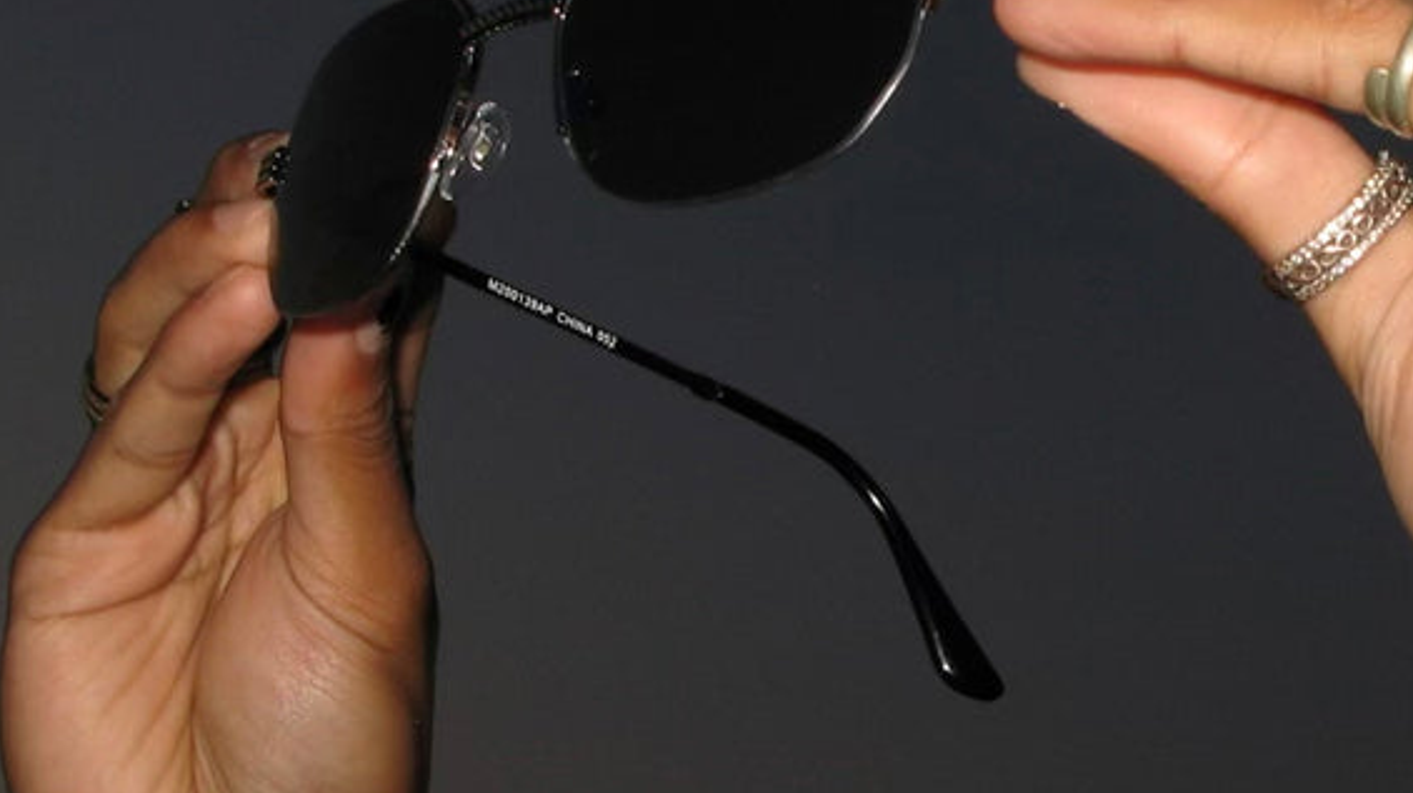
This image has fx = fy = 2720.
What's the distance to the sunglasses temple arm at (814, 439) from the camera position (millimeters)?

416 mm or so.

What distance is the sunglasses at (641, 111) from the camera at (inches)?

15.3 in, roughly.

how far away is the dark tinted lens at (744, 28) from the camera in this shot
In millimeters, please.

It's roughly 375 mm from the lens.

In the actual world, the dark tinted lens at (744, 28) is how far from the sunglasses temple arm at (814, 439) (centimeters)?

I get 7.1 cm.

